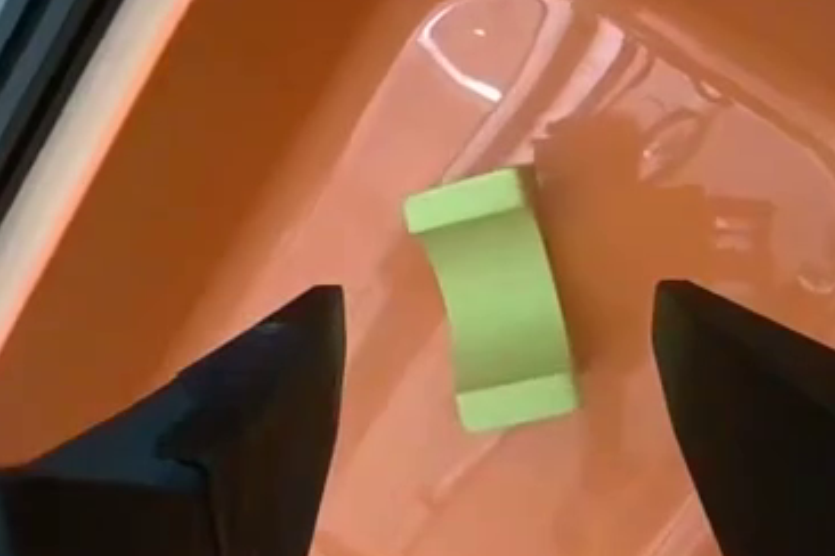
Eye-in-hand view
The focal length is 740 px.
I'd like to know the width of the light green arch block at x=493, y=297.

roughly 2.9 cm

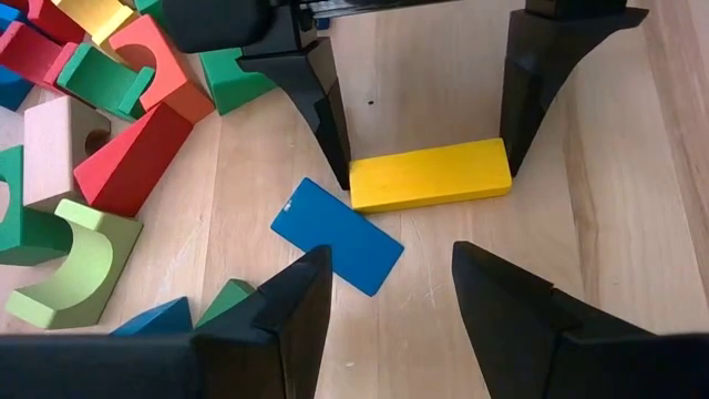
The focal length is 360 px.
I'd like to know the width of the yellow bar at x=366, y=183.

roughly 2.7 cm

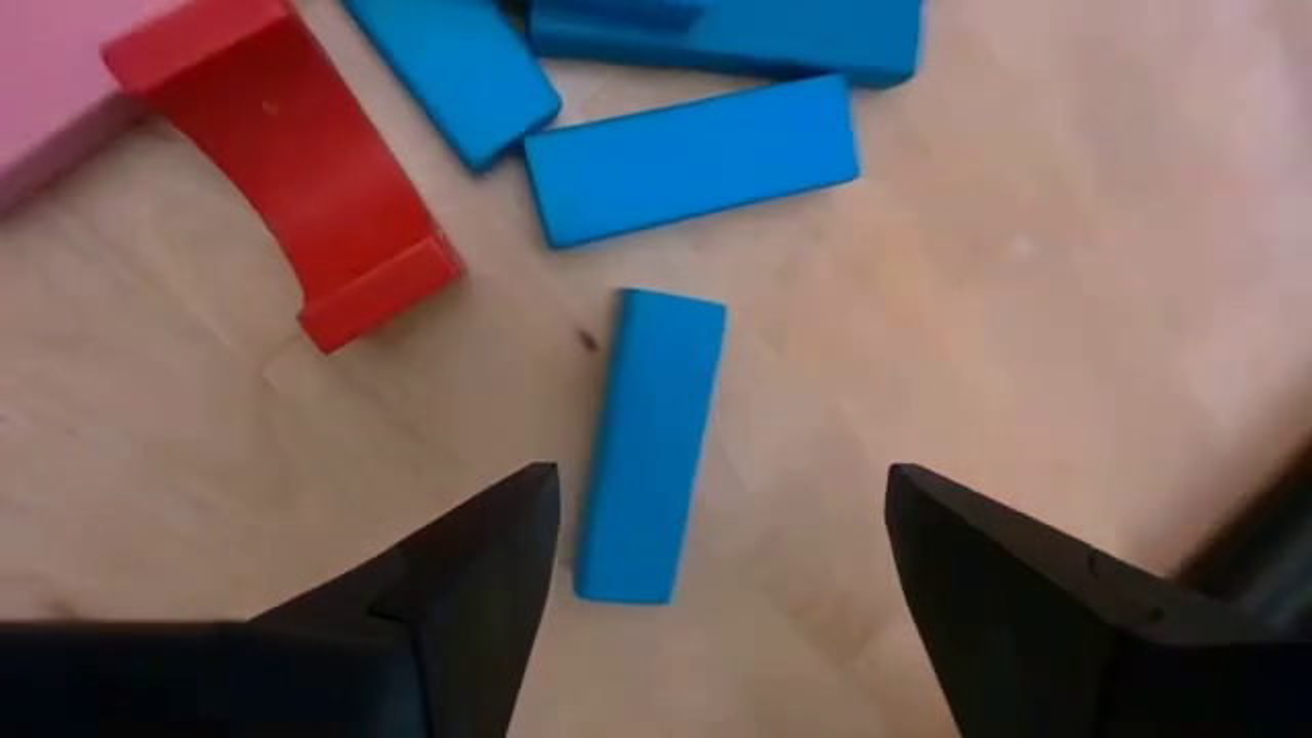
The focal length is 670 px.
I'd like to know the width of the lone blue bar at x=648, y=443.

roughly 2.6 cm

